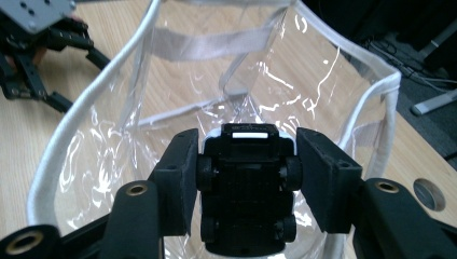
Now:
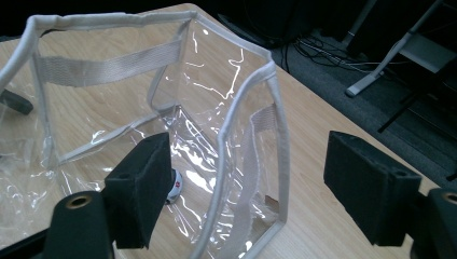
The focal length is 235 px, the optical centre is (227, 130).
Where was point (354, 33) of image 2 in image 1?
[438, 44]
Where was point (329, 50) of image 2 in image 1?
[402, 58]
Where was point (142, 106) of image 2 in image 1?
[212, 88]
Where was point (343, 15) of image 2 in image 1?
[430, 21]
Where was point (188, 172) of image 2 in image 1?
hidden
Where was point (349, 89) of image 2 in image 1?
[417, 106]
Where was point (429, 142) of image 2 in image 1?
out of view
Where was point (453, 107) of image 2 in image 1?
out of view
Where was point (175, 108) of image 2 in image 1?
[243, 96]
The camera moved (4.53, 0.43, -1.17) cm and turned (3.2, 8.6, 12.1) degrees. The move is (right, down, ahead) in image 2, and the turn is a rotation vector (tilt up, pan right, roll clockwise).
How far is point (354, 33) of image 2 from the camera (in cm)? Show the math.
In image 1: (438, 44)
Lens distortion: small
Corrected for the turn = (438, 44) rotated by (-3.2, -8.6, -12.1) degrees = (360, 33)
Shift in x = 360 - 354 = 6 px, too small to triangulate
Depth ≈ 186.1 cm
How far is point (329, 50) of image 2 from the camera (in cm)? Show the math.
In image 1: (402, 58)
Lens distortion: small
Corrected for the turn = (402, 58) rotated by (-3.2, -8.6, -12.1) degrees = (335, 50)
Shift in x = 335 - 329 = 6 px, too small to triangulate
Depth ≈ 183.7 cm
